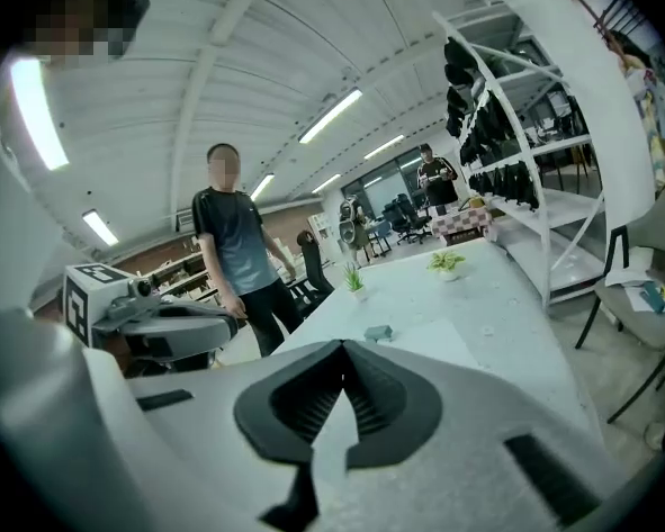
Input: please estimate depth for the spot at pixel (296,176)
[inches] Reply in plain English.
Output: The camera sees the spot at pixel (296,176) at a depth of 178.1 in.
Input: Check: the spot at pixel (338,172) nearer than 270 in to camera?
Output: Yes
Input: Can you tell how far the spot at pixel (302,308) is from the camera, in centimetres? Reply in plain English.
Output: The range from the camera to the spot at pixel (302,308) is 169.2 cm.
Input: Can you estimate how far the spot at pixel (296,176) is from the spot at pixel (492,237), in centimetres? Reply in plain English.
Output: As the crow flies, the spot at pixel (492,237) to the spot at pixel (296,176) is 481.8 cm.
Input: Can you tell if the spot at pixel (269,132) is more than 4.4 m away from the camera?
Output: No
